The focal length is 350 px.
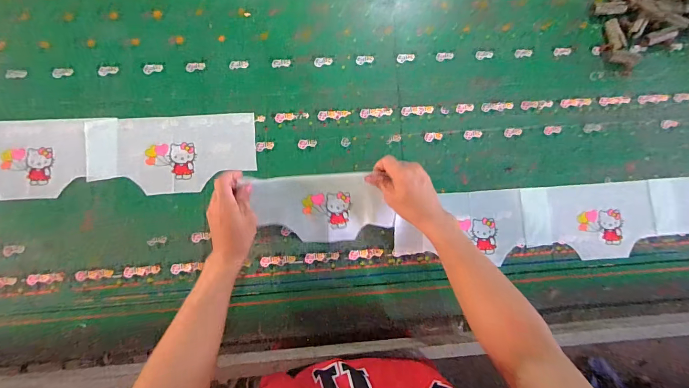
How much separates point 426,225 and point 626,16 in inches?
22.07

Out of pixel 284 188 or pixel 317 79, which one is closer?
pixel 284 188

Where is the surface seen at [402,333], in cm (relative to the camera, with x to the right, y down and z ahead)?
(10.0, 24.2, 60.3)

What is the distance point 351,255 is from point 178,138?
14.44 inches

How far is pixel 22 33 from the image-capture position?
616 mm

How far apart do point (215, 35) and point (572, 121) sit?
2.236ft

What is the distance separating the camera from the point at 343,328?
24.00 inches

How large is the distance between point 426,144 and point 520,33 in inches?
10.96

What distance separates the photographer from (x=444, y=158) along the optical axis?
0.64 metres

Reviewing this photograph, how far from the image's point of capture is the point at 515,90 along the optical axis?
651 mm

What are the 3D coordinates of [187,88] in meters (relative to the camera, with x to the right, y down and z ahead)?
(-0.283, -0.190, 0.627)

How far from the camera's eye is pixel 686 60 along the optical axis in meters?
0.66

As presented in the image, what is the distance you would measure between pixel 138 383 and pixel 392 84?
0.59 meters

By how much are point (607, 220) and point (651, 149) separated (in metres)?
0.16

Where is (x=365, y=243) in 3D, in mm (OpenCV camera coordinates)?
(37, 87, 613)

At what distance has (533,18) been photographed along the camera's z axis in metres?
0.66

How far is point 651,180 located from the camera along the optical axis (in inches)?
25.35

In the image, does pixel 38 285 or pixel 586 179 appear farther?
pixel 586 179

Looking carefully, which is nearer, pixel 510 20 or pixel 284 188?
pixel 284 188

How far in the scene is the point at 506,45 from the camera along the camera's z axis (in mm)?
654

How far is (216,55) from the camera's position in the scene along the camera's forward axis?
63.6 centimetres
